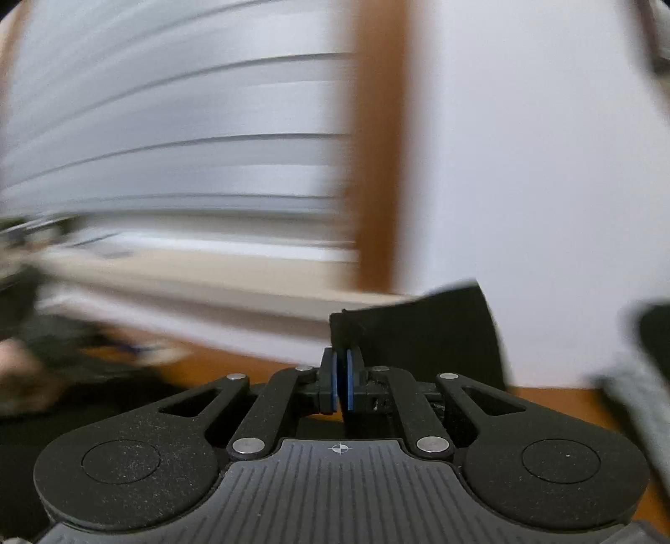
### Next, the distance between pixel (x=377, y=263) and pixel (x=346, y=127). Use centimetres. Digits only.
14.0

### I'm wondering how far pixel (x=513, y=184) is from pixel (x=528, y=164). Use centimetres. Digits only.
3.1

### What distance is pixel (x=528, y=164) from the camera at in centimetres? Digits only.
27.9

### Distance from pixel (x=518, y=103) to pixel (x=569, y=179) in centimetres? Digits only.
10.2

